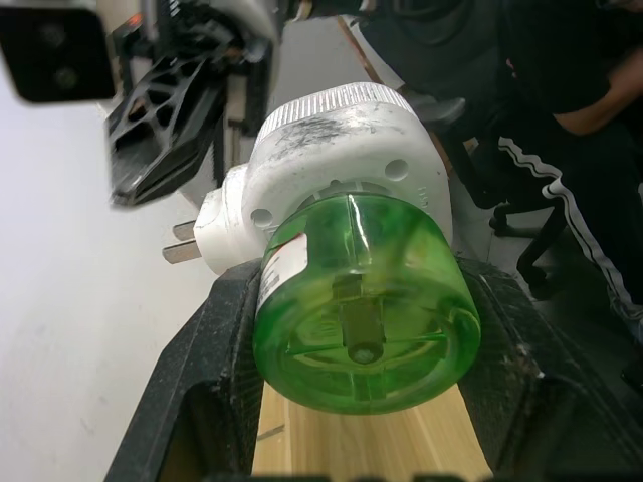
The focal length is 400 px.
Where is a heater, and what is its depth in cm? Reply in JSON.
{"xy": [342, 151], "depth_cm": 8.4}
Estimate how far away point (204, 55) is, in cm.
14.6
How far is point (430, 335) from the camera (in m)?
0.069
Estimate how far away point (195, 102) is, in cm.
13.5
